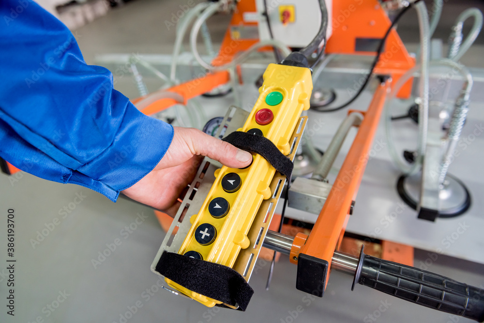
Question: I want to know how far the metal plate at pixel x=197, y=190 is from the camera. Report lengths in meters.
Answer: around 0.473 m

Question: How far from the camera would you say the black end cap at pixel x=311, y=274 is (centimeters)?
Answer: around 38.8 cm

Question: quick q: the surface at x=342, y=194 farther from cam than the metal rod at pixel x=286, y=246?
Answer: yes

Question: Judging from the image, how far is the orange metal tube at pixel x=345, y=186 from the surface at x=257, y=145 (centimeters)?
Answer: around 17.3 cm

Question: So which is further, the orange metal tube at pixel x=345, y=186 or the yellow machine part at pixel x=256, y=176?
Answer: the orange metal tube

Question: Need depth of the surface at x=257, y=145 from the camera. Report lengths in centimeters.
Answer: around 44.4 cm

